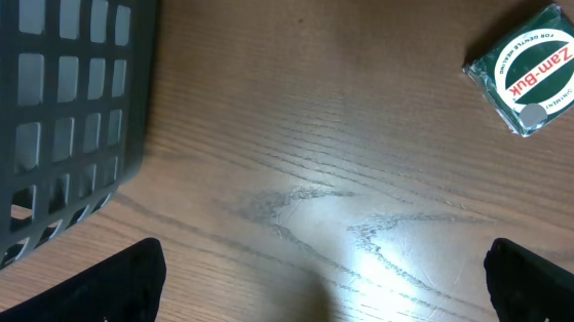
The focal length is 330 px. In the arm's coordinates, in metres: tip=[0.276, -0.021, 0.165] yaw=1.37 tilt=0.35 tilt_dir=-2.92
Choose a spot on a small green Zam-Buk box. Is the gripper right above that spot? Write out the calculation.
Small green Zam-Buk box: pixel (541, 70)
Where the gripper would land: (352, 152)
Offset right in the image ≈ 0.122 m
Offset up in the image ≈ 0.064 m
Image right, in the arm's axes = (cos(yaw), sin(yaw)) = (cos(1.37), sin(1.37)) = (0.199, 0.980)
Image up, in the arm's axes = (-sin(yaw), cos(yaw)) = (-0.980, 0.199)
Move = offset right × image right + offset up × image up = 0.122 × (0.199, 0.980) + 0.064 × (-0.980, 0.199) = (-0.038, 0.132) m
Goal = tip + move = (0.276, -0.021) + (-0.038, 0.132) = (0.238, 0.111) m
Distance to move = √((-0.038)² + 0.132²) = 0.137 m
Lined up (within 0.02 m)? 0.137 ≥ 0.02, so no
